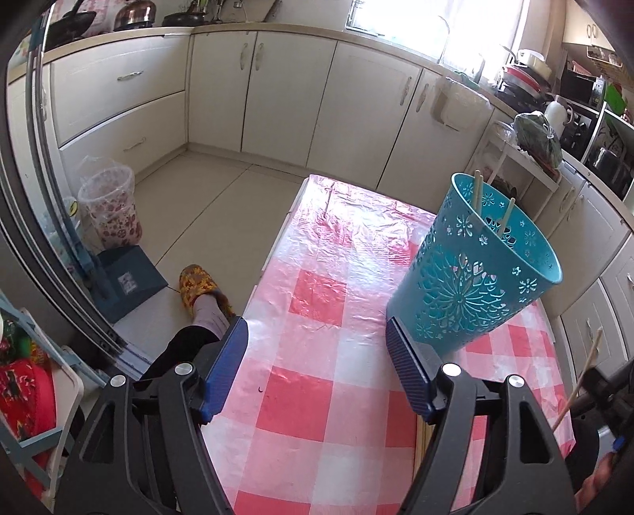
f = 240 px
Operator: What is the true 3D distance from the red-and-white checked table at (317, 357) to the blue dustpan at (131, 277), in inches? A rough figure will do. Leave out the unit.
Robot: 29
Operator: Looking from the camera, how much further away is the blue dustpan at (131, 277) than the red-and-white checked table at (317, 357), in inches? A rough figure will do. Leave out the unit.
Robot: 17
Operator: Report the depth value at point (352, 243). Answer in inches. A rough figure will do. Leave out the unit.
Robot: 13
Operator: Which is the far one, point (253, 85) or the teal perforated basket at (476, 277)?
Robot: point (253, 85)
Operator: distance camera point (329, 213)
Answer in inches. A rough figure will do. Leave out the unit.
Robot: 14
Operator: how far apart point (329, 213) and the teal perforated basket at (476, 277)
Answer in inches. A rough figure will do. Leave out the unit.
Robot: 10
